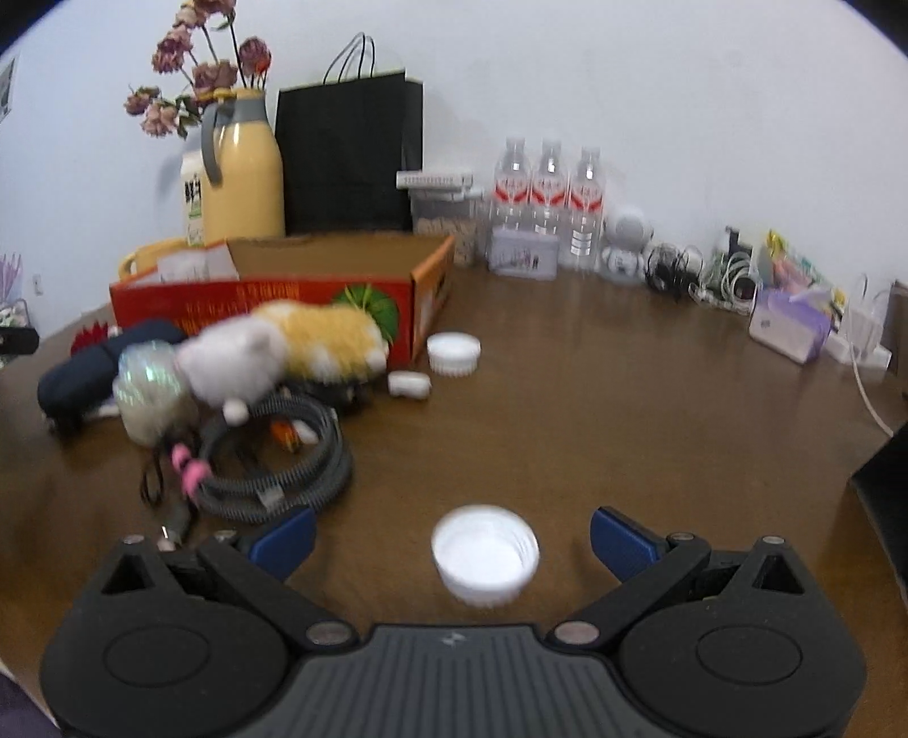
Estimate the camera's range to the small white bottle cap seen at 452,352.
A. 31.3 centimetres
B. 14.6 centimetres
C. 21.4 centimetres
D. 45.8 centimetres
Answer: A.
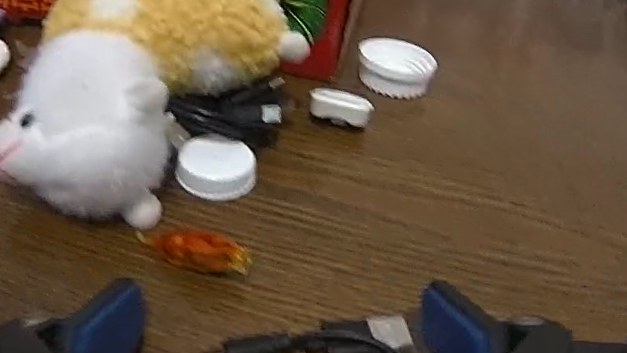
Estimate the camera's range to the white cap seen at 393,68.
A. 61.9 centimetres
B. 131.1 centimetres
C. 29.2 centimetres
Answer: C.
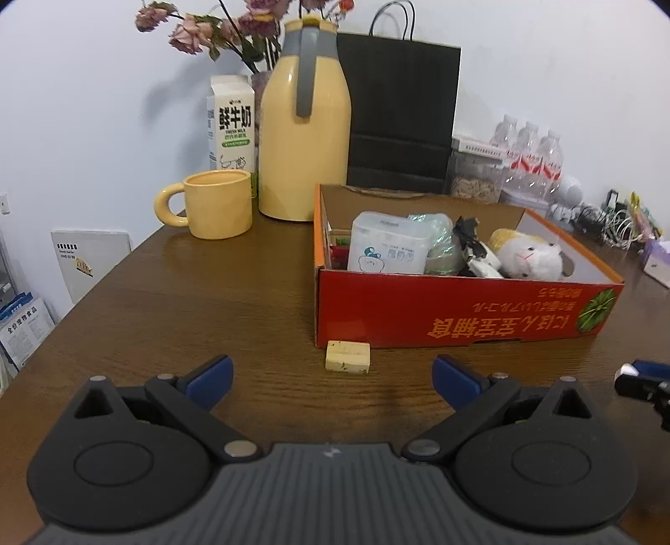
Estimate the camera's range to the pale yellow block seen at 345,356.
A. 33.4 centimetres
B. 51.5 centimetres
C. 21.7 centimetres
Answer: C.
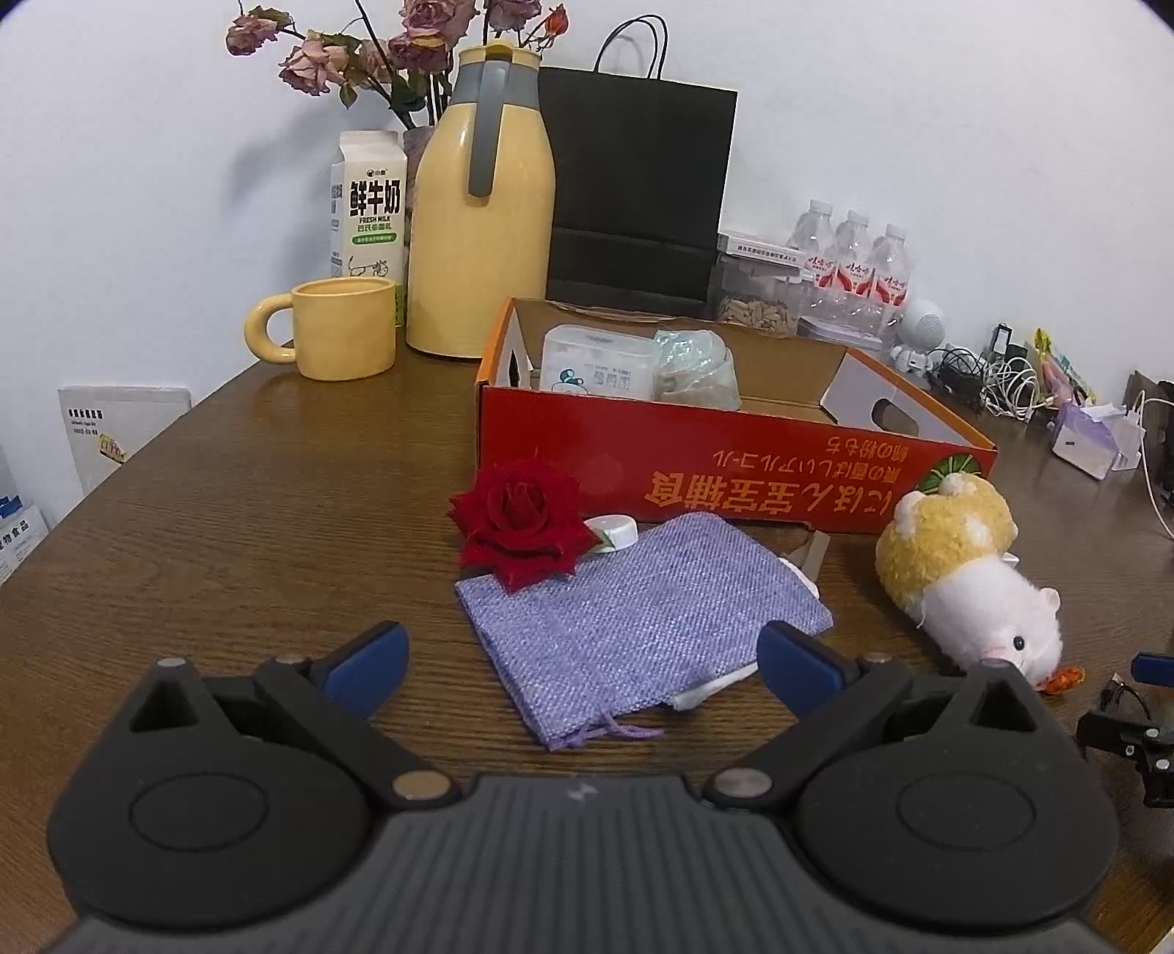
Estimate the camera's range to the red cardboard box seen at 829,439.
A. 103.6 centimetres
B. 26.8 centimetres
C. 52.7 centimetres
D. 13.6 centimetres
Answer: B.
